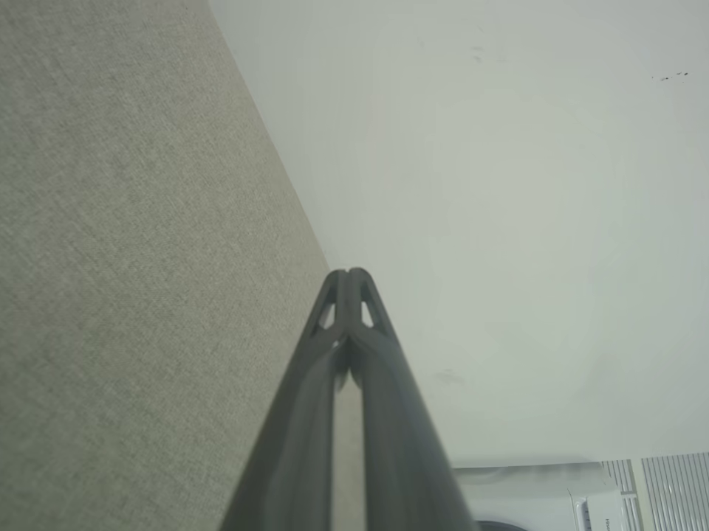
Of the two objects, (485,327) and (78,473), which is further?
(485,327)

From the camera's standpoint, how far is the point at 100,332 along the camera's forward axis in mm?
157

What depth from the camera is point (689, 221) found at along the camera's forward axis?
1.963 ft

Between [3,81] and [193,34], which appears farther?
[193,34]

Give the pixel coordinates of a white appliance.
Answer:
[543, 493]

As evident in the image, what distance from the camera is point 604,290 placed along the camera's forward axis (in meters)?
0.71

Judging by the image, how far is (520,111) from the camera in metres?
0.51

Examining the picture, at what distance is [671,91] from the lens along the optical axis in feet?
1.56

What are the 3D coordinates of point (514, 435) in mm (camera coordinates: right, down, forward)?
(470, 501, 1058)

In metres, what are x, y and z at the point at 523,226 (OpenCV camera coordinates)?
(0.301, -0.071, 0.633)

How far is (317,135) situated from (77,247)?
1.508ft

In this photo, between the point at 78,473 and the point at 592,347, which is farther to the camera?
the point at 592,347

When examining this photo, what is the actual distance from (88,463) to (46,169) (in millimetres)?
120

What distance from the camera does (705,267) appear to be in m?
0.64

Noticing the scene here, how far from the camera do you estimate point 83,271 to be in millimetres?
154

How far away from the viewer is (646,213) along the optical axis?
597 millimetres

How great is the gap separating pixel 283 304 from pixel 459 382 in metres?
0.75

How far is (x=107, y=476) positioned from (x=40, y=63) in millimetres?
179
